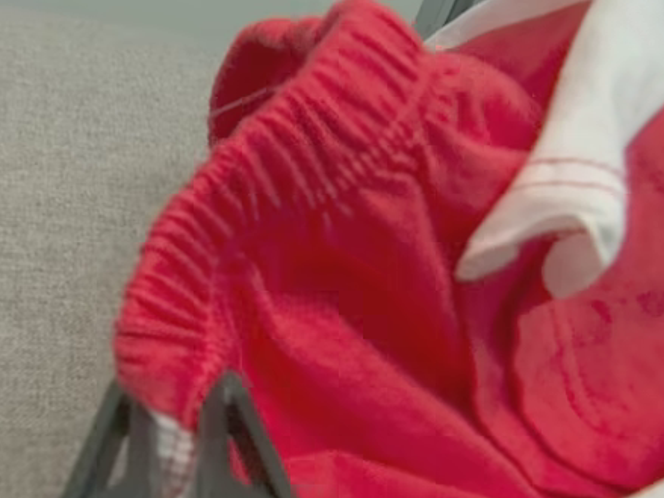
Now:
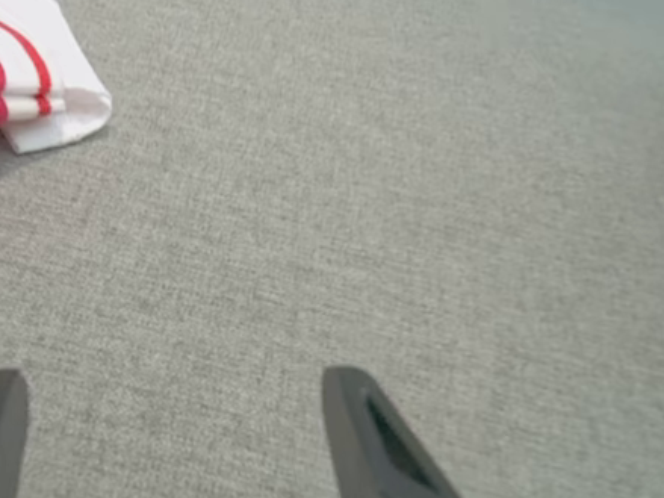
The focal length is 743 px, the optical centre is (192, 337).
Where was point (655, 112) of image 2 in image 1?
hidden
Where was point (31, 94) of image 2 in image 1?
out of view
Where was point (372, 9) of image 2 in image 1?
[23, 127]
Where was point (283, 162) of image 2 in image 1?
out of view
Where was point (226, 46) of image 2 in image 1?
out of view
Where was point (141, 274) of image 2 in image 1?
out of view
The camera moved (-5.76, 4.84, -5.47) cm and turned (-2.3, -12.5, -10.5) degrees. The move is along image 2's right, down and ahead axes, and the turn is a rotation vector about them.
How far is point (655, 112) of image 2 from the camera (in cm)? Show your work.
Same point in image 1: hidden, so can't triangulate
Depth ≈ 26.4 cm
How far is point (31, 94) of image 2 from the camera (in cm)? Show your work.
Same point in image 1: out of view, so can't triangulate
Depth ≈ 17.3 cm
